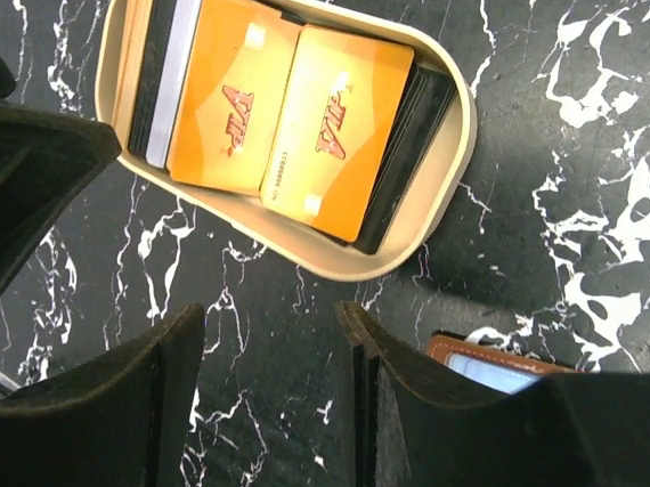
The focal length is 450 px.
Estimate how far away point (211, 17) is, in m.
0.196
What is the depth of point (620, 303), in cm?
18.1
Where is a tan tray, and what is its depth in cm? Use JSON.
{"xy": [292, 240], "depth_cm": 21.2}
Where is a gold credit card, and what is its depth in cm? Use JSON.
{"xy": [348, 78], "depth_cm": 19.5}
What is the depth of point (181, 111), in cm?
21.1
